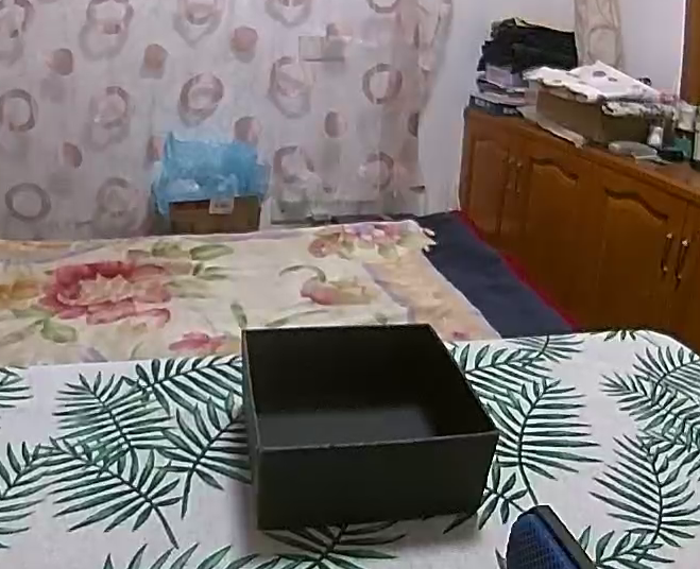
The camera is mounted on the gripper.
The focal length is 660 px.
what is distance of point (338, 158) to the camera
Give it in metres.
Answer:
around 2.33 meters
What's farther from the viewpoint: point (592, 140) or point (287, 126)?
Answer:
point (287, 126)
Work out which of point (41, 84) and point (310, 131) is closer to the camera.
Answer:
point (41, 84)
Checking: how far is point (385, 170) from my camera right now, in metres?
Answer:
around 2.39 meters
What's the depth to point (634, 118), in metres?
Answer:
around 1.78 meters
how far away is point (634, 118) from point (338, 158)
Give it in metres.
Answer:
around 1.05 meters
Any idea how far point (41, 84) is from point (592, 140), in metres?
Answer:
around 1.74 meters
